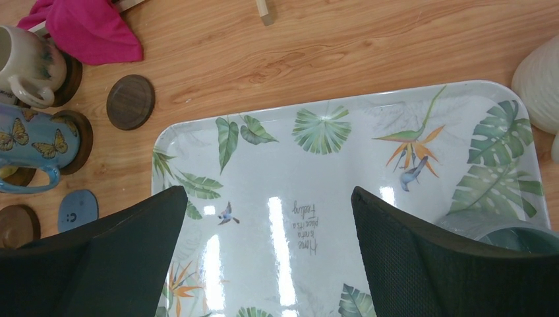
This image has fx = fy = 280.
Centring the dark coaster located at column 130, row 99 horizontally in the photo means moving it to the right.
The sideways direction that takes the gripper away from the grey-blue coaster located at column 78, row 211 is right.
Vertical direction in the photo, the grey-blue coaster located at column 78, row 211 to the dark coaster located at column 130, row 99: up.
